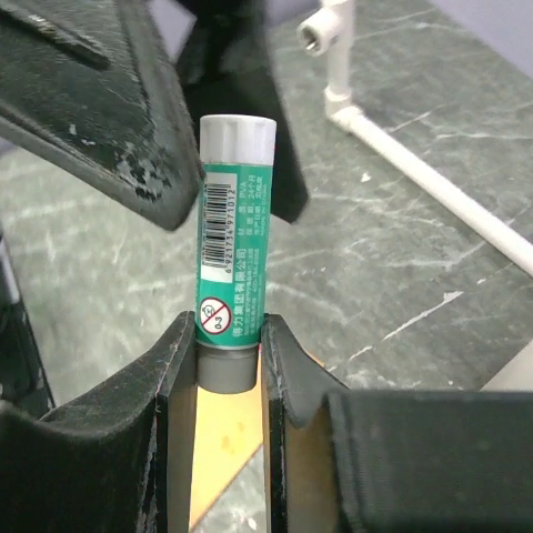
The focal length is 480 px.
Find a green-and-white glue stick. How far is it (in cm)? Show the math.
Pixel: (235, 139)
Opposite edges: (232, 393), (238, 116)
Size in pixels = √((238 - 232)² + (393 - 116)²) = 277 px
Real size ≈ 7.3 cm
Depth = focal length × real size / size in pixels = 480 × 7.3 / 277 = 12.6 cm
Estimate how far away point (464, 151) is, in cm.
59.0
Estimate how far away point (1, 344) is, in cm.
54.1
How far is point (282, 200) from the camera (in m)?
0.182
